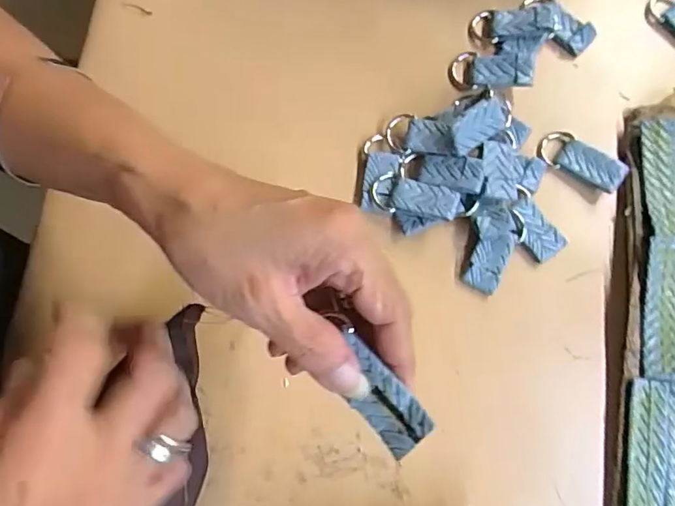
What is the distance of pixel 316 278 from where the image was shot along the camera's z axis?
7.02 inches

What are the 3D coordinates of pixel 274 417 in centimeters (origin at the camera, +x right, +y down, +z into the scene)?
(-3.4, 8.9, 27.3)

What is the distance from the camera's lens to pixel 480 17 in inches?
12.94

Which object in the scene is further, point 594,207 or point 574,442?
point 594,207

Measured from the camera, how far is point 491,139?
29.3 cm

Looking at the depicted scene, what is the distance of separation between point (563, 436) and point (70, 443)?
23.7 cm

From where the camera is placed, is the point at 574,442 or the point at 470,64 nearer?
the point at 574,442

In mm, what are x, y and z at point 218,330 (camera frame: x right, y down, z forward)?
(-66, 43, 280)

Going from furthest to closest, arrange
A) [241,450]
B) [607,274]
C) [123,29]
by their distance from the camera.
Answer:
[123,29] > [607,274] > [241,450]

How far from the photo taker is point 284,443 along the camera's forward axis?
0.270 metres

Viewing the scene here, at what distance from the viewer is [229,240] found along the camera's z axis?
16.9cm

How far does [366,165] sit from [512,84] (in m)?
0.104

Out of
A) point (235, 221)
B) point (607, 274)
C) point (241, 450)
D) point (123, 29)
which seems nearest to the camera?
point (235, 221)

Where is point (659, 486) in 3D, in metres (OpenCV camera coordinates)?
(0.165, 0.120, 0.259)

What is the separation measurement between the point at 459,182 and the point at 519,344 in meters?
0.098

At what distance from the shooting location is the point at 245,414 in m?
0.273

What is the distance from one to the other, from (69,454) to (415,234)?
199 mm

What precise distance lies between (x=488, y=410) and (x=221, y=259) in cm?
18.2

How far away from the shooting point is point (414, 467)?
0.883 ft

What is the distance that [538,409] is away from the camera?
0.905 feet

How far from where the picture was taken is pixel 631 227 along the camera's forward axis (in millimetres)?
291

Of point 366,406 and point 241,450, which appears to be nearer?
point 366,406

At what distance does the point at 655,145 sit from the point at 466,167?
0.115m
